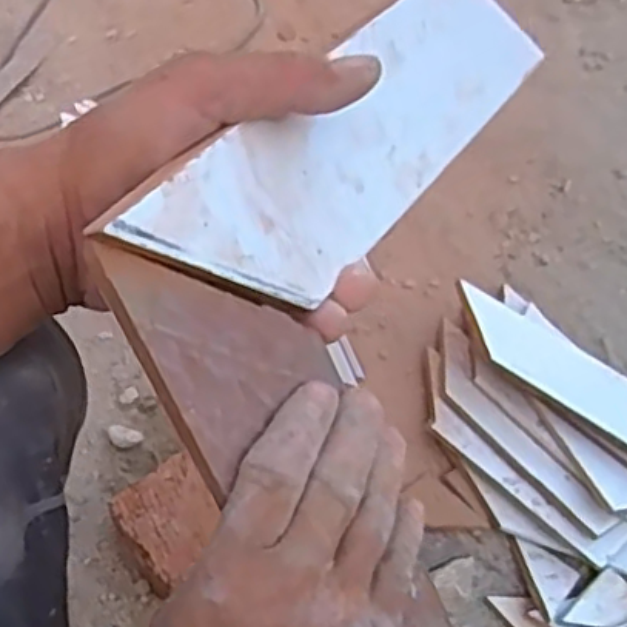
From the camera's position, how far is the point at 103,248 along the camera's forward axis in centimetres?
26.2

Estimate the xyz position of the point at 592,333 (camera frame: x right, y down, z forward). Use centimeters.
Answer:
(27.4, 2.5, 89.2)

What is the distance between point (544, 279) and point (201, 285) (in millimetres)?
701

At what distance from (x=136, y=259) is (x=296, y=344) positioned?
0.241 ft

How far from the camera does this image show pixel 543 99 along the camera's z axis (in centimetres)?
106.6

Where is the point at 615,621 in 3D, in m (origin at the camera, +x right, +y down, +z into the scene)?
(0.238, 0.246, 0.680)

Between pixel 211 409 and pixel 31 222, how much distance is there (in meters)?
0.085

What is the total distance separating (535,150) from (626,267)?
17.3 cm

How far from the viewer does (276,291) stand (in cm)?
31.1

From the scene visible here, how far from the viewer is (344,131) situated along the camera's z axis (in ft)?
1.142

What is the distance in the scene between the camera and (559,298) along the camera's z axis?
91.9cm

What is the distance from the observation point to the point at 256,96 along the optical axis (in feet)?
0.963

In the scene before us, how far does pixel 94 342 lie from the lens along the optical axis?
2.625 feet

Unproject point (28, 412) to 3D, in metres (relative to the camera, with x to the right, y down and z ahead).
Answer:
(-0.111, 0.038, 0.326)

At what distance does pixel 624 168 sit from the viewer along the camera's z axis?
1012 mm

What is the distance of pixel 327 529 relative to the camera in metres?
0.277

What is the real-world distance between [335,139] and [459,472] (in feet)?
1.567

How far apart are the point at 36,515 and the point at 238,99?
7.04 inches
